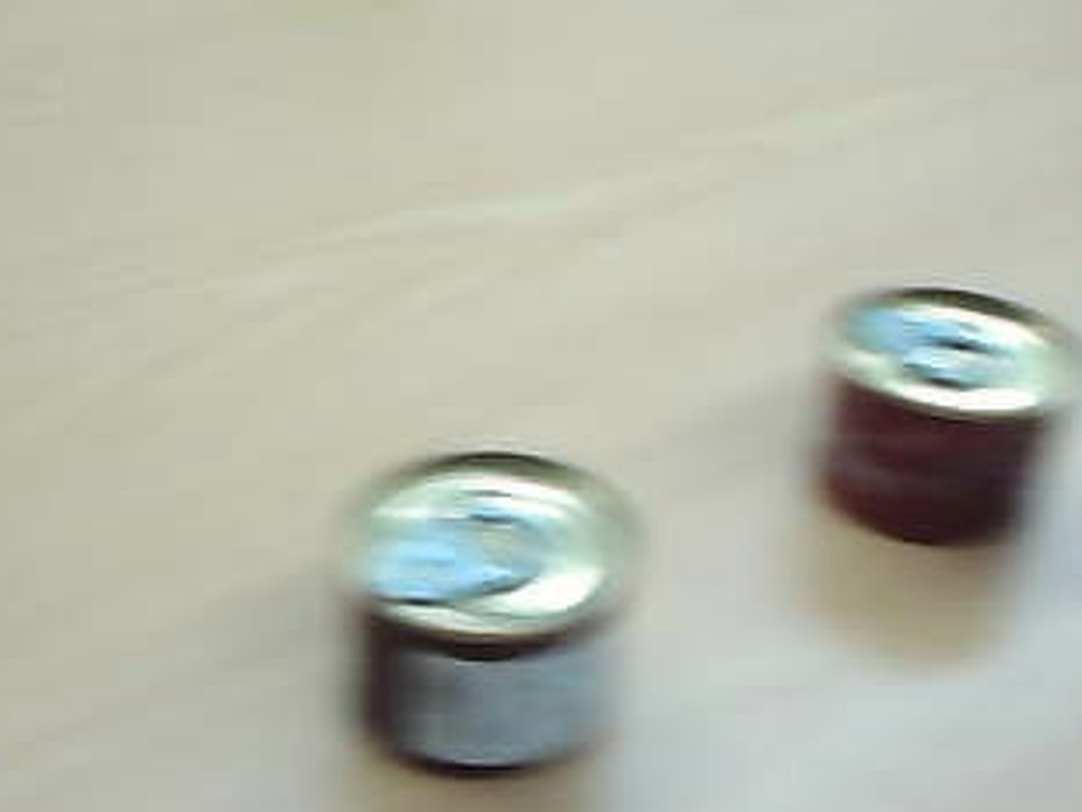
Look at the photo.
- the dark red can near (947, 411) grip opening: 4.7 cm
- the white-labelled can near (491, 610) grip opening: 4.8 cm
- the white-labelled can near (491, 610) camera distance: 29.1 cm
